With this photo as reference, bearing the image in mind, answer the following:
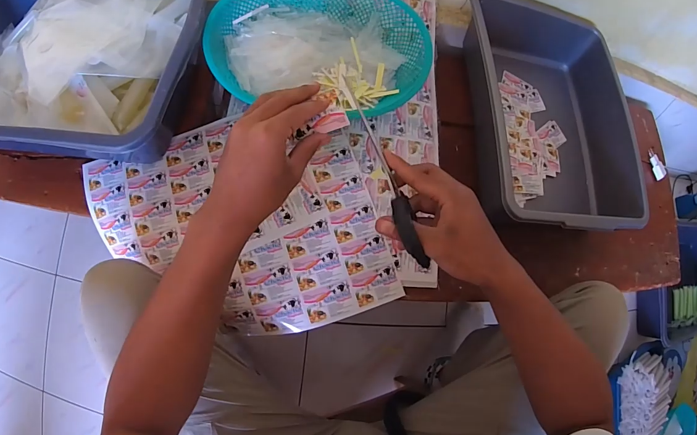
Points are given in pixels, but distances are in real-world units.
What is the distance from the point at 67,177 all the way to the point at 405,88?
528 mm

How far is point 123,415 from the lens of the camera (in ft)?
0.857

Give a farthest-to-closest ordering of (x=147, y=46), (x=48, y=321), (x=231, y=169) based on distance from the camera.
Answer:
1. (x=48, y=321)
2. (x=147, y=46)
3. (x=231, y=169)

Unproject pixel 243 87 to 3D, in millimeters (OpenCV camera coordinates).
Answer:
(-139, -174, 474)

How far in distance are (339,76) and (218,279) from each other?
34.7 centimetres

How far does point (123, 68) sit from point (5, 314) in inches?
29.14

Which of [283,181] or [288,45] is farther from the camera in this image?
[288,45]

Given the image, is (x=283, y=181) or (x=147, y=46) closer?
(x=283, y=181)

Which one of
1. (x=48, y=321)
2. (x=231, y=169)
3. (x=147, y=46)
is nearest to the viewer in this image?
(x=231, y=169)

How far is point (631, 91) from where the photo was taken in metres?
0.648

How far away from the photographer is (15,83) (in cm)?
39.6

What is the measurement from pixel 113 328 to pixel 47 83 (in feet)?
1.111

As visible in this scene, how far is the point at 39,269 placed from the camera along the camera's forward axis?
0.688 m

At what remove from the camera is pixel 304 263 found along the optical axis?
49.4 centimetres

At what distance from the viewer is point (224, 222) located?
12.12 inches

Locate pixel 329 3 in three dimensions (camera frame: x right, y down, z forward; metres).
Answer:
(-0.021, -0.348, 0.549)

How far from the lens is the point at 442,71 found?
611mm

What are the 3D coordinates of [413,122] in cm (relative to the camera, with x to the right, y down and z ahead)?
(10.3, -14.5, 57.1)

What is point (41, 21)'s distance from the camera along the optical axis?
1.342 ft

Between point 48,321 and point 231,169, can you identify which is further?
point 48,321

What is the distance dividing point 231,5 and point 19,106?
356 mm

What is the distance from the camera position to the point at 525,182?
0.567 metres

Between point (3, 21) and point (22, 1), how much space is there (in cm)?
5.7
